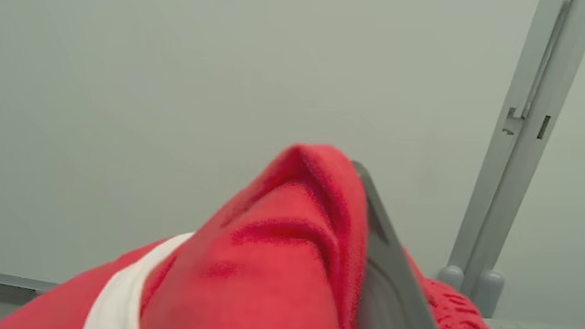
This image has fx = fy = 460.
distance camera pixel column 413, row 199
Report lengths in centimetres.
66.3cm

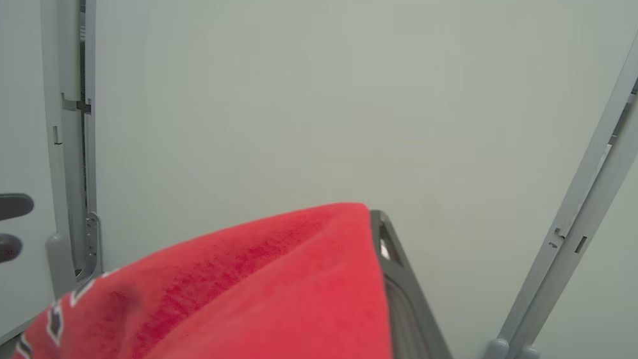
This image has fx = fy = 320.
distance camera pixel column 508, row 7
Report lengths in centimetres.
46.9cm

